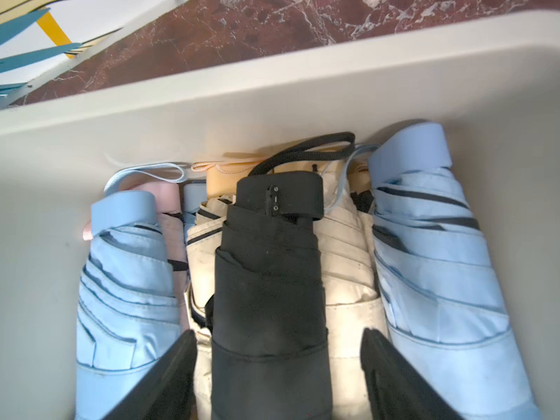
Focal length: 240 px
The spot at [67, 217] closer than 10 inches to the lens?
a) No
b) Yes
b
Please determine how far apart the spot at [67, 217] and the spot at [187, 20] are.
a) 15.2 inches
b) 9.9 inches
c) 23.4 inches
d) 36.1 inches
b
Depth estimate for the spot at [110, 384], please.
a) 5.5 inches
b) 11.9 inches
a
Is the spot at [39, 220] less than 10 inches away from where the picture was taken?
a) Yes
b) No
a
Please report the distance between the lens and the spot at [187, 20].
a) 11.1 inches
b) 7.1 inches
a
